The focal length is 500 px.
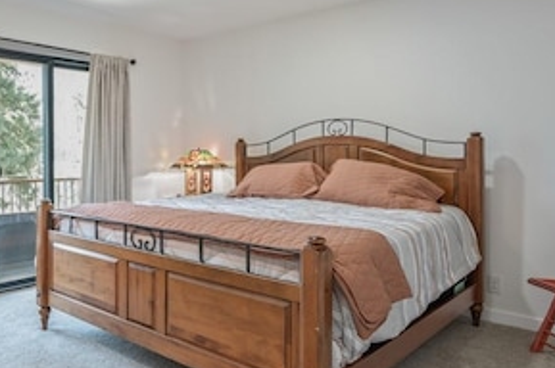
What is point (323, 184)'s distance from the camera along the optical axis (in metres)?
4.11

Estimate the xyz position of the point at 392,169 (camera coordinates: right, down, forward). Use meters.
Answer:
(0.79, -0.12, 3.98)

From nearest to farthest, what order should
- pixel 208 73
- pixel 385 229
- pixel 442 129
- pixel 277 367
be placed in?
1. pixel 277 367
2. pixel 385 229
3. pixel 442 129
4. pixel 208 73

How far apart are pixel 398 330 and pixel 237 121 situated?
3145mm

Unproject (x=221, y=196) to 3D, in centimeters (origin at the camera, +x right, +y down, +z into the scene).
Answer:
(-52, 10, 433)

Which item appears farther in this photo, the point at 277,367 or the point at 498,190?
the point at 498,190

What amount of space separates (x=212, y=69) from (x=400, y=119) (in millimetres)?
2078

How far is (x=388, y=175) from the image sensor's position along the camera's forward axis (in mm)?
3919

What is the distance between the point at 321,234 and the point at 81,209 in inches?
65.6

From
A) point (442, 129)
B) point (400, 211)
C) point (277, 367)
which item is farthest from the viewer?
point (442, 129)

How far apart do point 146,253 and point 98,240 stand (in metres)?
0.49

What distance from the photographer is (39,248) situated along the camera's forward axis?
318 cm

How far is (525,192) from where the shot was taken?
3969mm

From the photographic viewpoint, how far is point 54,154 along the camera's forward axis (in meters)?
4.34

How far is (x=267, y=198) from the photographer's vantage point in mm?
4228

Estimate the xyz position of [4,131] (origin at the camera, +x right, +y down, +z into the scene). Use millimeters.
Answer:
(-2360, -457, 3891)

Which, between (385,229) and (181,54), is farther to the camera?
(181,54)

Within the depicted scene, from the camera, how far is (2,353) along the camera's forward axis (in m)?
2.76

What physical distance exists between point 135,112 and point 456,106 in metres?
2.89

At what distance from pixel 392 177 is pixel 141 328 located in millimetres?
2147

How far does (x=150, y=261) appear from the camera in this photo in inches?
102

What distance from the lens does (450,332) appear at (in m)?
3.82
